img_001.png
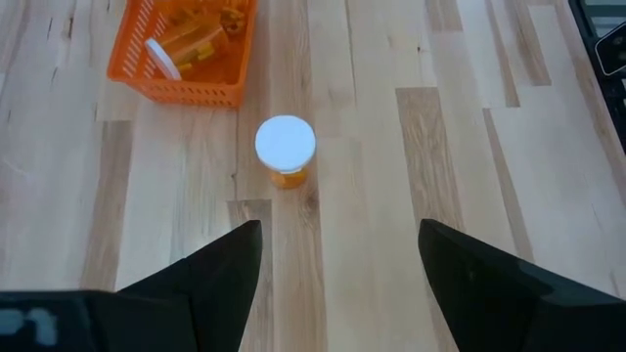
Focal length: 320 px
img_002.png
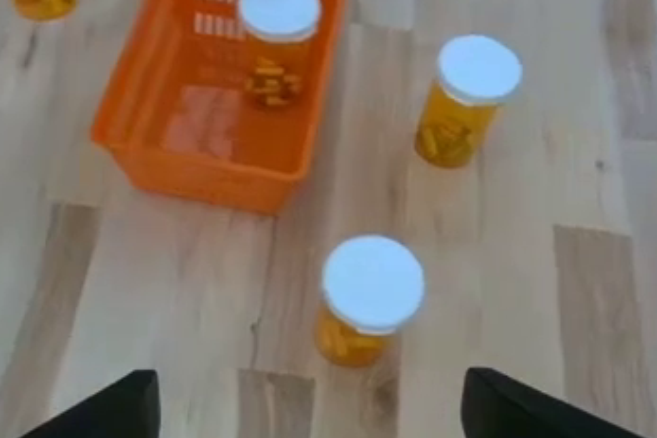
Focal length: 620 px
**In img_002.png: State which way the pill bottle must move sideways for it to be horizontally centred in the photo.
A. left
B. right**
A.

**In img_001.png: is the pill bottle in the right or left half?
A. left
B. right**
A.

